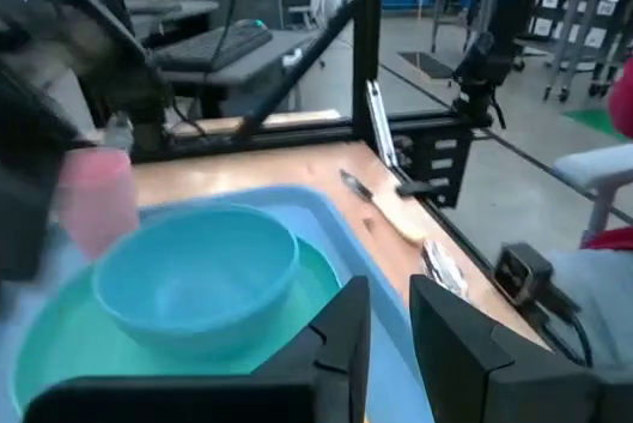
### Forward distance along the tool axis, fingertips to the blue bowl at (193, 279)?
Around 215 mm forward.

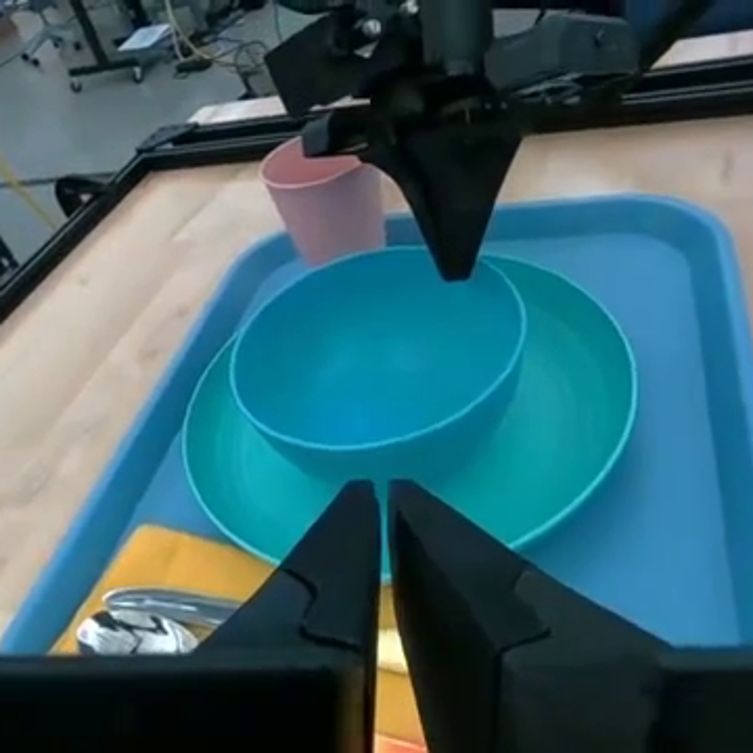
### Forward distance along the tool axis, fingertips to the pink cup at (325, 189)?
Around 357 mm forward.

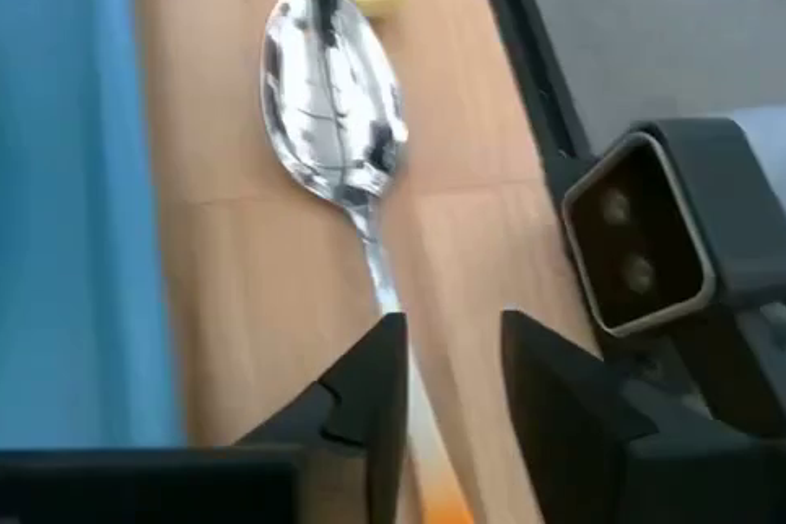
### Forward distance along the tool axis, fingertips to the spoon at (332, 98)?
Around 59 mm forward.

